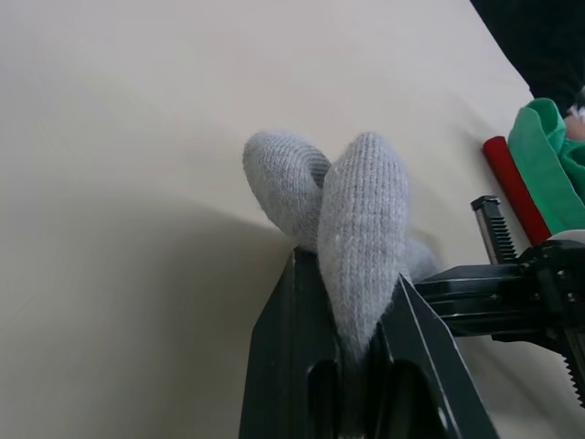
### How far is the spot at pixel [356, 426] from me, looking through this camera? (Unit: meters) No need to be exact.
It's roughly 0.06 m from the lens.

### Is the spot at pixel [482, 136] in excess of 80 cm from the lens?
No.

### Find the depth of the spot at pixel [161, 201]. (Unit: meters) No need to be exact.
Somewhere near 0.12 m.

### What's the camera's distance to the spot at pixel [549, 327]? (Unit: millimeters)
About 142 mm from the camera.

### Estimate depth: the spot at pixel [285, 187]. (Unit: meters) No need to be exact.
About 0.08 m from the camera.

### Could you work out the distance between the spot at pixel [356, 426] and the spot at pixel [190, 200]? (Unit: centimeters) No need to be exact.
Around 9 cm, point to point.

